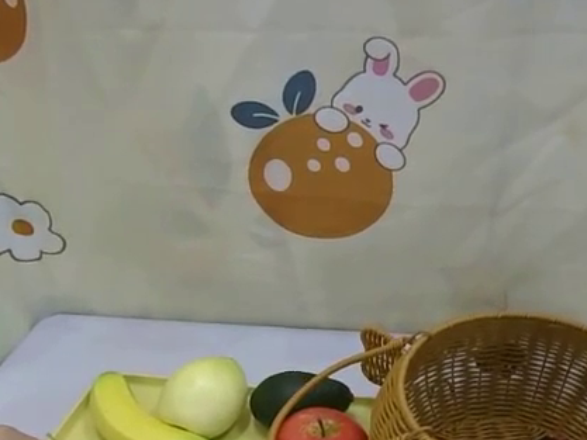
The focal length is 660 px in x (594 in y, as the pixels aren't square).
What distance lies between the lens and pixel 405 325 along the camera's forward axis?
0.713 m

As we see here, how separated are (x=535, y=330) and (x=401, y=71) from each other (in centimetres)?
26.6

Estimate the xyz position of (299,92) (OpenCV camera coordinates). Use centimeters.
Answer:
(0.8, -11.7, 58.8)

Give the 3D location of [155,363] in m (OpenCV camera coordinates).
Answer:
(-0.149, 0.173, 0.722)

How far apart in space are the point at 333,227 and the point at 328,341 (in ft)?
0.607

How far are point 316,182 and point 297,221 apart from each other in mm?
51

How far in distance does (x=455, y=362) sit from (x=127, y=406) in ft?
0.987

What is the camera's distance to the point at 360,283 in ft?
2.246

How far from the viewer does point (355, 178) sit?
616 mm

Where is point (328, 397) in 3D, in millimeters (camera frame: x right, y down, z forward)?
(30, 178, 576)

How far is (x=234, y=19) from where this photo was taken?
56.7 cm

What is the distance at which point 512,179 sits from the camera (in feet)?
1.941

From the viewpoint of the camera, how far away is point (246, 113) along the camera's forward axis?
601 mm

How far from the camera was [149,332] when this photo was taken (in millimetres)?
769

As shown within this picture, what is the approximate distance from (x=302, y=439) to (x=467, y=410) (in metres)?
0.183

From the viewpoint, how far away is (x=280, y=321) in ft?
2.466

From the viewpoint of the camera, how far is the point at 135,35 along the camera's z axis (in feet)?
1.928
